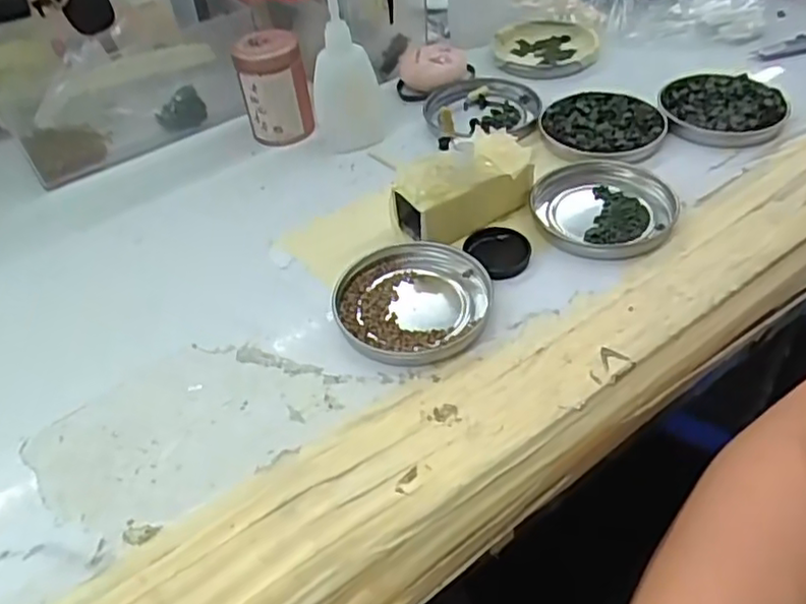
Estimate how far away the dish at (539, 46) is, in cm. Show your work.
Opposite edges: (492, 48), (600, 48)
Actual size ≈ 8.5 cm
Size in the image = 600 − 492 = 108 px
Focal length ≈ 690 px
Depth = focal length × actual size / size in the image = 690 × 8.5 / 108 = 54.3 cm
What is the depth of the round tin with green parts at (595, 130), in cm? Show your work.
Opposite edges: (538, 124), (667, 128)
Actual size ≈ 8.4 cm
Size in the image = √((667 − 538)² + (128 − 124)²) = 129 px
Depth = focal length × actual size / size in the image = 690 × 8.4 / 129 = 44.9 cm
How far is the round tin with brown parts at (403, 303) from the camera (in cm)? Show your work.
Opposite edges: (331, 300), (493, 300)
Actual size ≈ 8.3 cm
Size in the image = 493 − 331 = 162 px
Depth = focal length × actual size / size in the image = 690 × 8.3 / 162 = 35.4 cm
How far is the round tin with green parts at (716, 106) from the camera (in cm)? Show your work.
Opposite edges: (658, 106), (790, 109)
Actual size ≈ 8.6 cm
Size in the image = √((790 − 658)² + (109 − 106)²) = 132 px
Depth = focal length × actual size / size in the image = 690 × 8.6 / 132 = 45.0 cm
